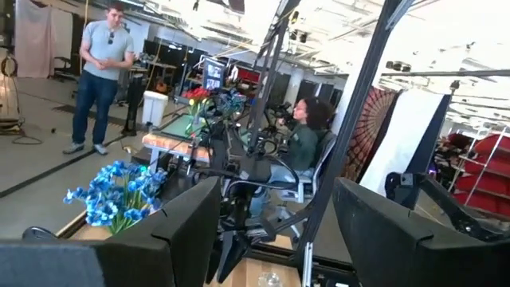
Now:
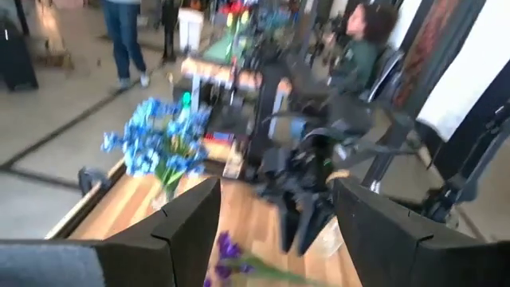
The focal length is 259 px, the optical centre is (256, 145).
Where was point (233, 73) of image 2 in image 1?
[191, 147]
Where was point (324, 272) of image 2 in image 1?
out of view
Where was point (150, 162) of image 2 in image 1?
[109, 213]
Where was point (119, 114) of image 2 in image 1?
[70, 181]
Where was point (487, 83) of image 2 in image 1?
[406, 163]
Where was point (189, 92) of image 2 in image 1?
[147, 162]
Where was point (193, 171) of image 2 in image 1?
hidden
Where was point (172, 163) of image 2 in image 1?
[129, 213]
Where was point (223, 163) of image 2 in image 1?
hidden
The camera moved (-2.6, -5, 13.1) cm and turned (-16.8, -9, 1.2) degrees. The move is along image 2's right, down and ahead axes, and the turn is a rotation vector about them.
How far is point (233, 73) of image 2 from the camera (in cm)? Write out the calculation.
Same point in image 1: (191, 147)
Lens distortion: small
Without the rotation = (191, 147) rotated by (16.8, 9, -1.2) degrees = (231, 71)
Disparity in x = 231 - 233 = -2 px, too small to triangulate
Depth: about 170.3 cm
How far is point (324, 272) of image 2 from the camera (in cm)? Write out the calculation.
Same point in image 1: out of view, so can't triangulate
Depth: about 60.7 cm
